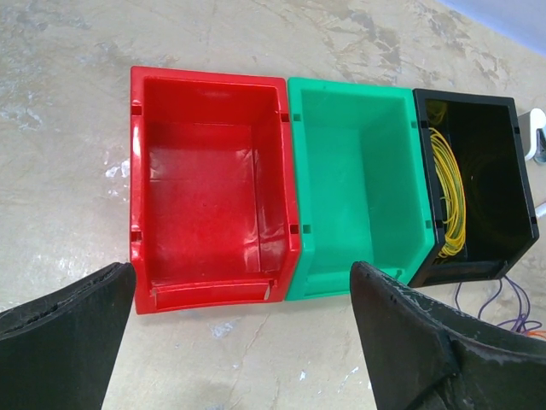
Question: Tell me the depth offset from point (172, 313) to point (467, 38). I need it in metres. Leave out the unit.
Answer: 0.173

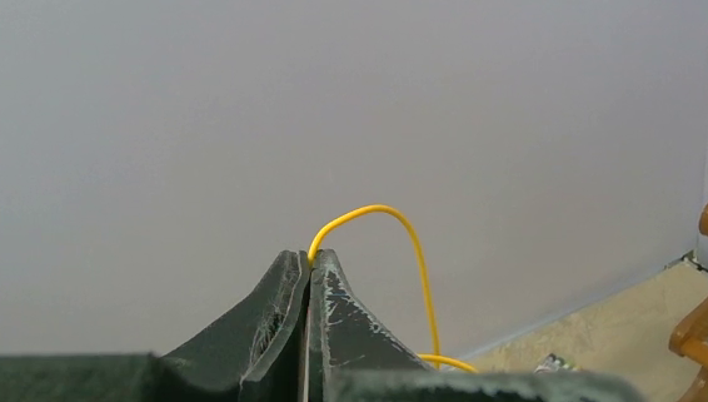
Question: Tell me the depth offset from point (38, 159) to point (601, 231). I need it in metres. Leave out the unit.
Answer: 0.283

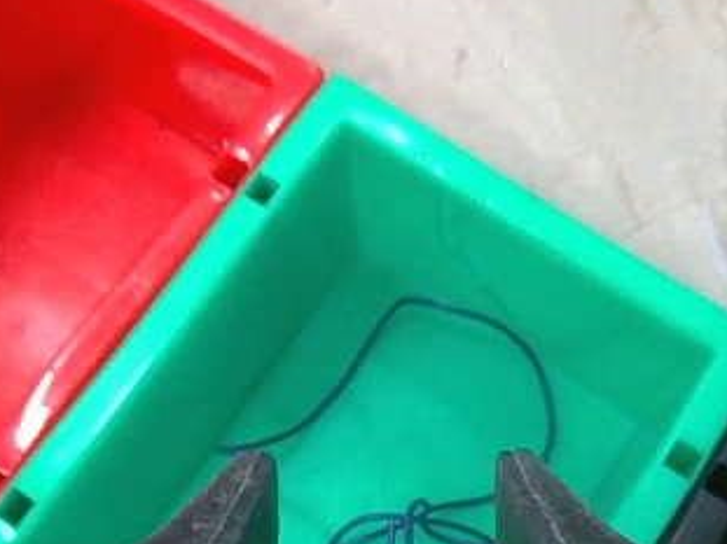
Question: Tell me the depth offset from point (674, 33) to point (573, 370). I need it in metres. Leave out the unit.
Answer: -0.054

